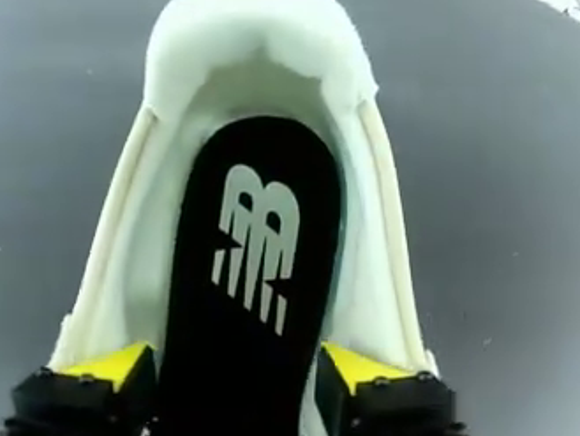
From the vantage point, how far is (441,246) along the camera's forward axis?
186 mm

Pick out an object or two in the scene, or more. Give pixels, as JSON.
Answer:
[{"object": "insole", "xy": [249, 279]}]

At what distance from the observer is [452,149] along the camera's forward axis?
192 millimetres

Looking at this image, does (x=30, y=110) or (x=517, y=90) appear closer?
(x=30, y=110)

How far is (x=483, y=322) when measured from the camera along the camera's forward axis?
0.612 ft

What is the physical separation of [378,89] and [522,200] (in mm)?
111

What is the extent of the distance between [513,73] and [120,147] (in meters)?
0.248

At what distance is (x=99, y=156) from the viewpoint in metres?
0.171

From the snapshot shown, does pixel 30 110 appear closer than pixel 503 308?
Yes

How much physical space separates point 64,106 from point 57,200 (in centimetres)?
5.3

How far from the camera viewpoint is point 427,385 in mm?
82

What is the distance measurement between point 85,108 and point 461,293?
0.227m

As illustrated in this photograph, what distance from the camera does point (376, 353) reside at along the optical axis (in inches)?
3.98

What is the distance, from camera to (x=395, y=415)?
7.3 cm

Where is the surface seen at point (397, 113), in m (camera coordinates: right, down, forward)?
(0.059, -0.055, 0.190)

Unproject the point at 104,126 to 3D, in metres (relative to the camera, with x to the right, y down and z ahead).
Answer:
(-0.095, -0.049, 0.172)

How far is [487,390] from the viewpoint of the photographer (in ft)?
0.604

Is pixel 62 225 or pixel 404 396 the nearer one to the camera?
pixel 404 396
